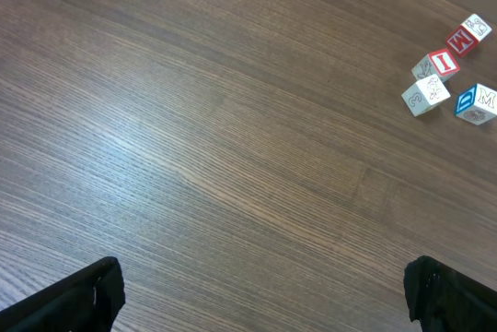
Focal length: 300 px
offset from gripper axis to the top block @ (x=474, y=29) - 24.3 cm right / 6.5 cm up.
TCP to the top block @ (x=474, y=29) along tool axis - 31.6 cm.
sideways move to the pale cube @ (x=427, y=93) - 16.7 cm right.
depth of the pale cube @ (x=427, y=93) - 31.3 cm.
